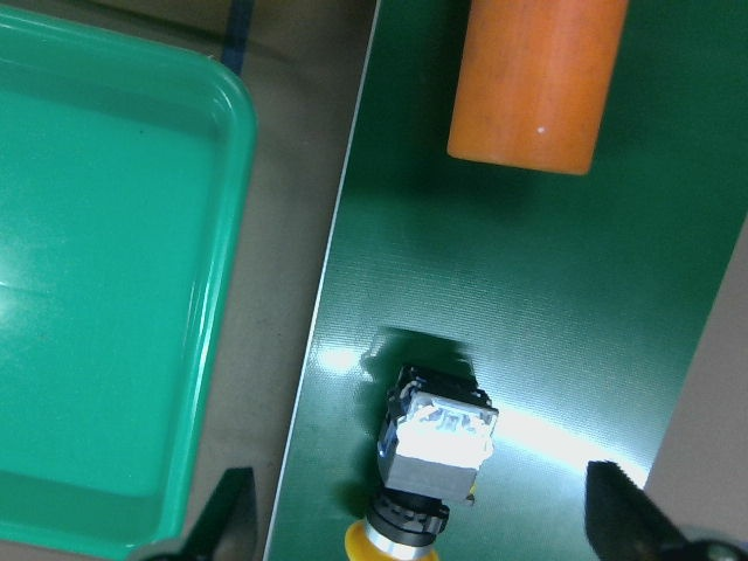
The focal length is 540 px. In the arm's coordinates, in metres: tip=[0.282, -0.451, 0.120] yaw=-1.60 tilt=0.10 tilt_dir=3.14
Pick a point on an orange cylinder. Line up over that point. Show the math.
Orange cylinder: pixel (539, 57)
Spot straight below the gripper: (410, 432)
Error right in the picture ≈ 0.035 m
Error up in the picture ≈ 0.119 m
Picture right, in the arm's axes = (cos(yaw), sin(yaw)) = (cos(-1.60), sin(-1.60)) = (-0.029, -1.000)
Picture up, in the arm's axes = (-sin(yaw), cos(yaw)) = (1.000, -0.029)
Move = error right × picture right + error up × picture up = 0.035 × (-0.029, -1.000) + 0.119 × (1.000, -0.029) = (0.118, -0.038) m
Target = tip + move = (0.282, -0.451) + (0.118, -0.038) = (0.400, -0.489) m
Distance to move = √(0.118² + (-0.038)²) = 0.124 m
Lined up before the move (within 0.02 m)? 0.124 ≥ 0.02, so no
